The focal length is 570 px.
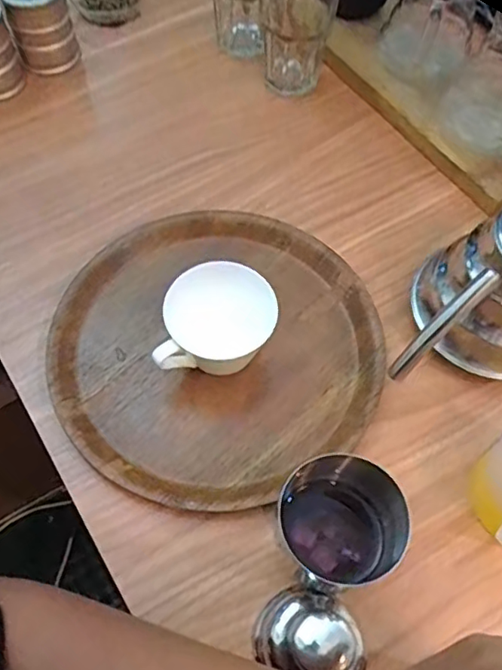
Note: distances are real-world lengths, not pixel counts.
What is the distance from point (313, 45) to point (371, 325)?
1.058 feet

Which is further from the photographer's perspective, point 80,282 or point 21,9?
point 21,9

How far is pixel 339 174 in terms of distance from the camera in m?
0.633

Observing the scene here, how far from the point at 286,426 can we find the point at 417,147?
357 mm

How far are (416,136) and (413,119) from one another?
1.8 cm

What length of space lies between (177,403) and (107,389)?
63 millimetres

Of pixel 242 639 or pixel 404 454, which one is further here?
pixel 404 454

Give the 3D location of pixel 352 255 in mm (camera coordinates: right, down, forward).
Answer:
(100, -77, 578)

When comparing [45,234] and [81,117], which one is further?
[81,117]

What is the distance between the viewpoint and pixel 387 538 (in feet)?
1.370

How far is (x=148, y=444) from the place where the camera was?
47.4cm

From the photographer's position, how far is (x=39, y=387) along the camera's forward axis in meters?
0.489

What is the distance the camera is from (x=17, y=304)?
1.765ft

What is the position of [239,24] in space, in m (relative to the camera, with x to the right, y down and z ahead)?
(-0.014, -0.354, 0.680)

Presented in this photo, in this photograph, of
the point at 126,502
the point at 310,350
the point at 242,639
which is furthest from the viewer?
the point at 310,350

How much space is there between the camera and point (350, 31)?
0.706 m

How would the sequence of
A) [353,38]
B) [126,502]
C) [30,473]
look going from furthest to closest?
[30,473] > [353,38] > [126,502]

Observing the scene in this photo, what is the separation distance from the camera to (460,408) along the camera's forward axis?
0.509 meters

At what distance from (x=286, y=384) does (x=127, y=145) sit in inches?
12.61

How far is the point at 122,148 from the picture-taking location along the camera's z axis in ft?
2.051

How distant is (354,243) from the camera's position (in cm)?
59.0

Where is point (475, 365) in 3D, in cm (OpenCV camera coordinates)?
(19.8, 2.8, 51.5)

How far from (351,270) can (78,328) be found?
0.259 m
